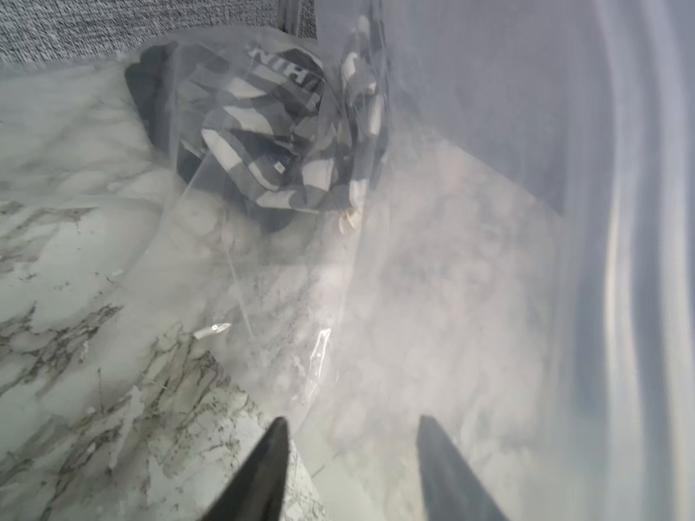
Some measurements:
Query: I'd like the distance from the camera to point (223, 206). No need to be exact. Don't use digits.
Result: Thirty-one centimetres
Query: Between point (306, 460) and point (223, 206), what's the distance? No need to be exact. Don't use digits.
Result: Twenty-four centimetres
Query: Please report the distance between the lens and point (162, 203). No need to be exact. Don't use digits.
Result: Twenty-nine centimetres
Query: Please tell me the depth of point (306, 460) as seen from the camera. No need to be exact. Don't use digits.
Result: Twenty-one centimetres
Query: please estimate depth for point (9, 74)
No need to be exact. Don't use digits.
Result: Thirty-three centimetres
